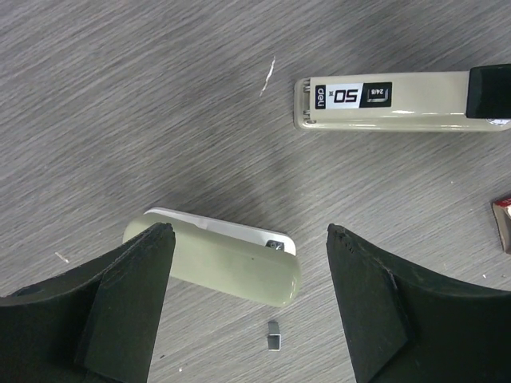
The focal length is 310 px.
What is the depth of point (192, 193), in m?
0.211
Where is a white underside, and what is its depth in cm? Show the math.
Position in the image: (227, 227)
Edge pixels: (155, 207), (295, 246)
Apparent size = √((295 − 155)² + (246 − 207)²) = 145 px
Physical size ≈ 9.8 cm
Depth = focal length × physical size / apparent size = 310 × 9.8 / 145 = 21.0 cm
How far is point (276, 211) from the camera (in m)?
0.216
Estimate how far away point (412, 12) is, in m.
0.196
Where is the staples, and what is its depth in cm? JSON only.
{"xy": [275, 336], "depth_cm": 22.4}
